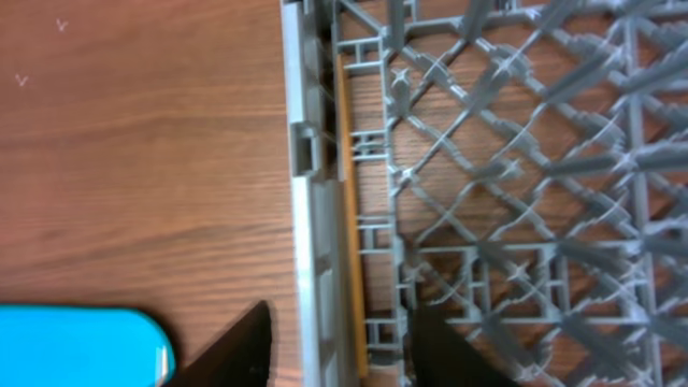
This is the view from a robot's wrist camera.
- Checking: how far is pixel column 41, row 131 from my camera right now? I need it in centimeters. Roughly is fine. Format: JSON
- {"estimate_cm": 35}
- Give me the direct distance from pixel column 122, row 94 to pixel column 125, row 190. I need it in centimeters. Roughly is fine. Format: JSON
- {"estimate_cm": 9}
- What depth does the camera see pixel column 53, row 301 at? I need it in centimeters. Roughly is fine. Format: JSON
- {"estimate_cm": 34}
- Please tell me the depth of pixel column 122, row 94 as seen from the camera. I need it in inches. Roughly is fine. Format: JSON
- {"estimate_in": 13}
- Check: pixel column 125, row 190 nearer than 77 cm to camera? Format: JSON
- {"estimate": true}
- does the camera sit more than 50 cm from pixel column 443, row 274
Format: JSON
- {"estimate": false}
